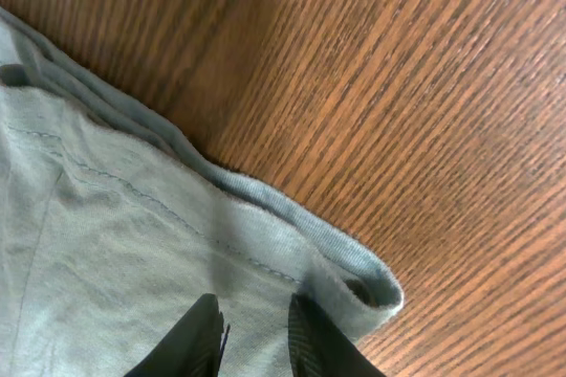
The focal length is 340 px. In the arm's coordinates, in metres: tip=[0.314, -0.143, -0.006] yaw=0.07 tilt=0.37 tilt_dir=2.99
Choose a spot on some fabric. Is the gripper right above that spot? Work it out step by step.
Fabric: pixel (88, 226)
Spot straight below the gripper: (258, 304)
Offset right in the image ≈ -0.061 m
Offset up in the image ≈ 0.013 m
Image right, in the arm's axes = (cos(yaw), sin(yaw)) = (cos(0.07), sin(0.07)) = (0.998, 0.070)
Image up, in the arm's axes = (-sin(yaw), cos(yaw)) = (-0.070, 0.998)
Move = offset right × image right + offset up × image up = -0.061 × (0.998, 0.070) + 0.013 × (-0.070, 0.998) = (-0.062, 0.009) m
New position = tip + move = (0.314, -0.143) + (-0.062, 0.009) = (0.252, -0.134) m
Distance to move = √((-0.062)² + 0.009²) = 0.063 m
Lined up (within 0.02 m)? 0.063 ≥ 0.02, so no
